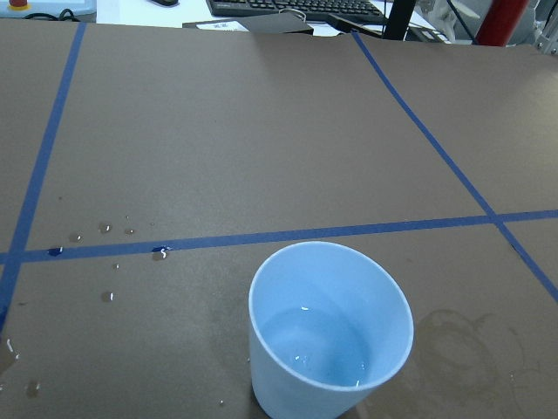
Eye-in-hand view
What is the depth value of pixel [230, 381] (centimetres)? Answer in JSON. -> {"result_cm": 23.6}
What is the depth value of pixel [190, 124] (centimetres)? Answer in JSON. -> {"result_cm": 41.4}
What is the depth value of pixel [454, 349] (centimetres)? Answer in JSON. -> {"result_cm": 27.3}
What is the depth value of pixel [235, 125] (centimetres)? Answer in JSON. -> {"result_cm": 42.4}
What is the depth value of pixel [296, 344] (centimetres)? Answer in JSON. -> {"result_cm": 25.2}
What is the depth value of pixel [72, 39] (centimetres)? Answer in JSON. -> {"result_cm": 50.4}
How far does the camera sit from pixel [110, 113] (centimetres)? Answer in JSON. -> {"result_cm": 40.7}
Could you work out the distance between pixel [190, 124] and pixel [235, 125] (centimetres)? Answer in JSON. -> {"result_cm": 4.7}
